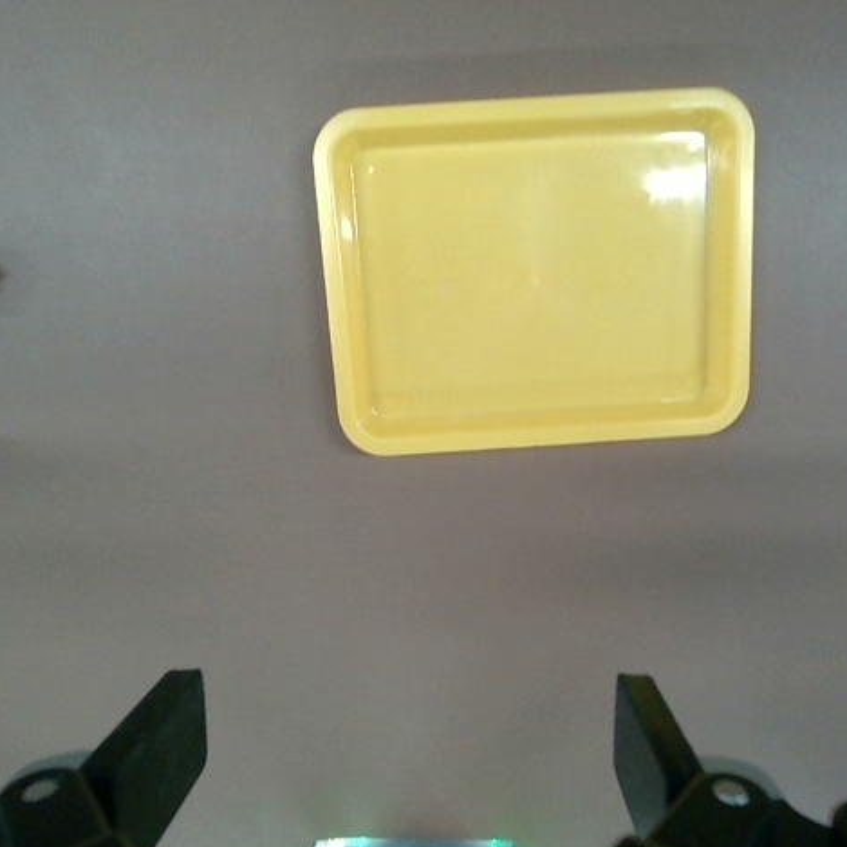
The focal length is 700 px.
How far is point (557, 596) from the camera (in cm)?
62.6
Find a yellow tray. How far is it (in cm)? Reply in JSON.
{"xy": [540, 271], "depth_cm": 56.8}
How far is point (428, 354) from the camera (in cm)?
58.0
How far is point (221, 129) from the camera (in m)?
0.54
